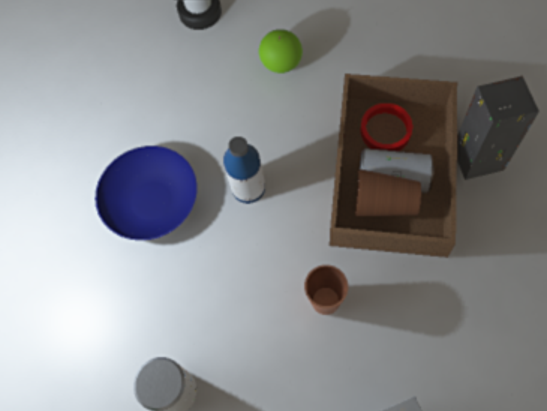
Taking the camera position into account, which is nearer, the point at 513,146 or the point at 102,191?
the point at 513,146

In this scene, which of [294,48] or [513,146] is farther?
[294,48]

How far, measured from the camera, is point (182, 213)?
1177 mm

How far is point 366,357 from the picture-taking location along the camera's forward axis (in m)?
1.087

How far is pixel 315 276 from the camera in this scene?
107.1cm

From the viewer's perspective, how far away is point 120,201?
1203 millimetres

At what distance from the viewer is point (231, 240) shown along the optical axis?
3.846 feet

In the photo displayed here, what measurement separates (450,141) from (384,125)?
0.133m

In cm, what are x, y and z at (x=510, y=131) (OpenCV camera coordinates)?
(36.7, -11.5, 103.0)

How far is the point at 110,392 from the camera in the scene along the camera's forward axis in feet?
3.591

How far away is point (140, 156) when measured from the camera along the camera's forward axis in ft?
3.970

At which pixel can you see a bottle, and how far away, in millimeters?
(245,171), 1077 millimeters

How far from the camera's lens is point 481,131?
103.8 cm

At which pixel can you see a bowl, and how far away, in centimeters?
[146,192], 121.1 centimeters

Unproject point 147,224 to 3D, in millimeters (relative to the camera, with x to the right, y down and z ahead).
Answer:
(-219, 32, 1188)

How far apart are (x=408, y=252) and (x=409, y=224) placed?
0.052 m

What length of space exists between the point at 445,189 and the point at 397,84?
0.205 m

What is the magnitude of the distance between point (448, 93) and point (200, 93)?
1.526 feet

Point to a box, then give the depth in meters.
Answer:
[495, 126], 1.001 meters

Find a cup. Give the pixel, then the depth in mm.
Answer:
[325, 288], 1127 mm
